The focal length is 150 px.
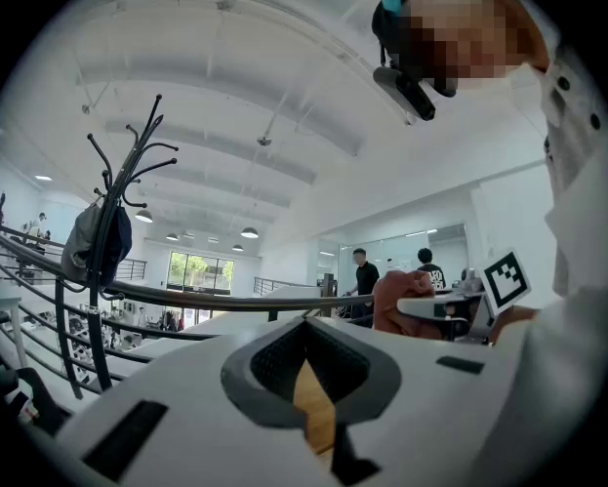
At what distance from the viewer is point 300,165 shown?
3.549 meters

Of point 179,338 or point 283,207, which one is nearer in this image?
point 179,338

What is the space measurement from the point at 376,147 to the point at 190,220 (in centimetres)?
693.0

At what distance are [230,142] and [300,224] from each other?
2.749 m

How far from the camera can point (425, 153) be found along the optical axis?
62.21 inches

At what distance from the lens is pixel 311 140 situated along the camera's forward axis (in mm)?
2717

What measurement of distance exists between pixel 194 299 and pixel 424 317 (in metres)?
0.910

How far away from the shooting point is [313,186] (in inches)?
152.70

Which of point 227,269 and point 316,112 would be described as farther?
point 227,269

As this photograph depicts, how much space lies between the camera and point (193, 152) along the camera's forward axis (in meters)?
2.844

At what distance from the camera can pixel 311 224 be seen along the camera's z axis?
12.011 feet

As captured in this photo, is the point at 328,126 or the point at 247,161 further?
the point at 247,161

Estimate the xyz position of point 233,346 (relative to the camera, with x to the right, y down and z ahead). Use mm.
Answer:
(-36, 54, 63)

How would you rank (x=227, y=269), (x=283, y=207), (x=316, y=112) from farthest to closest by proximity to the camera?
1. (x=227, y=269)
2. (x=283, y=207)
3. (x=316, y=112)

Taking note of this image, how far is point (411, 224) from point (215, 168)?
17.108 ft

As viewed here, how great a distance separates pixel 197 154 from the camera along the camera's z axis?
292.3 centimetres

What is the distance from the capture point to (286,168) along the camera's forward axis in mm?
3588

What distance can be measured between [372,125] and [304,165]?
1882mm

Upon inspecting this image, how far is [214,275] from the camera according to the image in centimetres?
586.4

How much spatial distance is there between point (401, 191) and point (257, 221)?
520.9 centimetres

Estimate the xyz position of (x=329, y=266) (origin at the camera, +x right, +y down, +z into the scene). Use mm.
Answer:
(831, 771, 4754)

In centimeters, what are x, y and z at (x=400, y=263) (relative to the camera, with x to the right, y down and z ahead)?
(253.4, 51.3, 345.7)

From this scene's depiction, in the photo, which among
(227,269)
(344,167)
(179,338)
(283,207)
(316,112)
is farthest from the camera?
(227,269)
